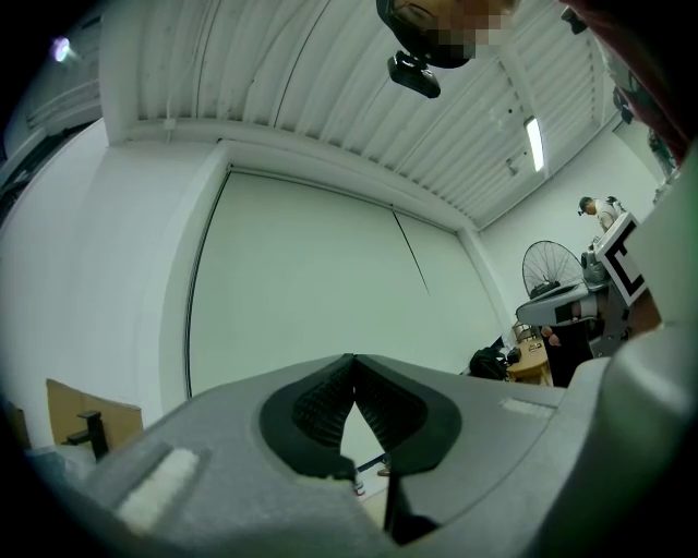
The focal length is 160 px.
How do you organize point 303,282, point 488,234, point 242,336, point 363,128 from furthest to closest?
1. point 488,234
2. point 363,128
3. point 303,282
4. point 242,336

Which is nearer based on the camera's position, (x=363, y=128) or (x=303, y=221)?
(x=303, y=221)

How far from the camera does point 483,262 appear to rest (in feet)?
8.064

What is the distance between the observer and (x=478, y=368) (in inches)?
50.89

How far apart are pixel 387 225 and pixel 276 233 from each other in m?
1.159

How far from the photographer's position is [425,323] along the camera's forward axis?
50.73 inches

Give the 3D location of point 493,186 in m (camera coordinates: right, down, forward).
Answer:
(2.585, -1.621, 2.174)

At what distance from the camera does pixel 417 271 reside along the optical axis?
1.559 metres

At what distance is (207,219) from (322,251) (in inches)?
30.31

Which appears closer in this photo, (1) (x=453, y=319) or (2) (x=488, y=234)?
(1) (x=453, y=319)

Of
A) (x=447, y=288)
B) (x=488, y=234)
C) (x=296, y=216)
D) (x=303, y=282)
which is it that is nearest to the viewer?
(x=303, y=282)

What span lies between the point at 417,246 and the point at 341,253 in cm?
104.3

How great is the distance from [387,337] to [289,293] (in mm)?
685

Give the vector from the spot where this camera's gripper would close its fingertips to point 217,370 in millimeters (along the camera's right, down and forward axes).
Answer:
(-581, 353, 436)

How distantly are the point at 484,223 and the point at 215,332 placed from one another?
4.530 m

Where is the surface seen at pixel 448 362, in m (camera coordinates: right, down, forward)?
(0.866, 0.749, 1.217)

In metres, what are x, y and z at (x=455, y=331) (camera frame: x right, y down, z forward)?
(1.062, 0.554, 1.444)

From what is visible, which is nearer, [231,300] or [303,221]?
[231,300]

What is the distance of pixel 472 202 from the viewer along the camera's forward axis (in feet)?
8.212

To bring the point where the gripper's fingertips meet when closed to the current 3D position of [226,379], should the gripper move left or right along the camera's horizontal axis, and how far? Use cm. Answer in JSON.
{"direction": "left", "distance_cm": 54.2}

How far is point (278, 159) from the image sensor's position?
1.153 m

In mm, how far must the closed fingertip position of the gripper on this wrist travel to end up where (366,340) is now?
923

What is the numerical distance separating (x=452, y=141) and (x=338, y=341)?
96.35 inches

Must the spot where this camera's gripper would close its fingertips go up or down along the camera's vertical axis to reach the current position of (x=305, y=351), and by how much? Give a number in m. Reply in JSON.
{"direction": "down", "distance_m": 0.324}

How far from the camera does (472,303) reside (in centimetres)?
192.6

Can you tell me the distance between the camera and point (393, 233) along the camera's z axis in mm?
1663

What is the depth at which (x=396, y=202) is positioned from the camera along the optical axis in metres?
1.903
